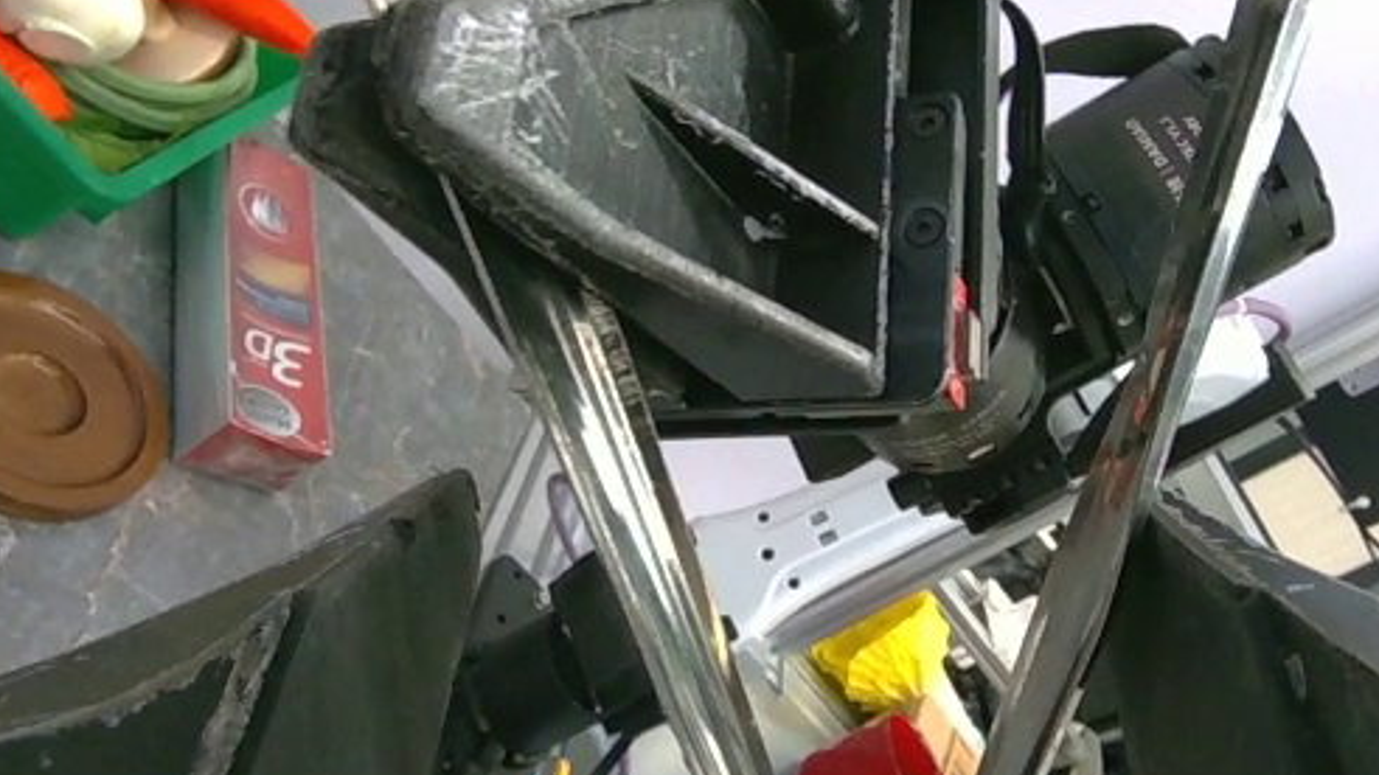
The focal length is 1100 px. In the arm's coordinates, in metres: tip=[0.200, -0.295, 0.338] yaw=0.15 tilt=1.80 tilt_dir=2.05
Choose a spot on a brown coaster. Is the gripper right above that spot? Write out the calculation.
Brown coaster: pixel (18, 388)
Where the gripper would land: below the picture
Gap right in the picture ~ -0.078 m
Gap up in the picture ~ 0.256 m
Picture right, in the arm's axes = (cos(yaw), sin(yaw)) = (cos(0.15), sin(0.15)) = (0.989, 0.149)
Picture up, in the arm's axes = (-sin(yaw), cos(yaw)) = (-0.149, 0.989)
Move = gap right * picture right + gap up * picture up = -0.078 * (0.989, 0.149) + 0.256 * (-0.149, 0.989) = (-0.115, 0.242) m
New position = tip + move = (0.200, -0.295) + (-0.115, 0.242) = (0.085, -0.053) m
Distance to move = sqrt((-0.115)**2 + 0.242**2) = 0.268 m
Lined up (within 0.02 m)? 0.268 >= 0.02, so no
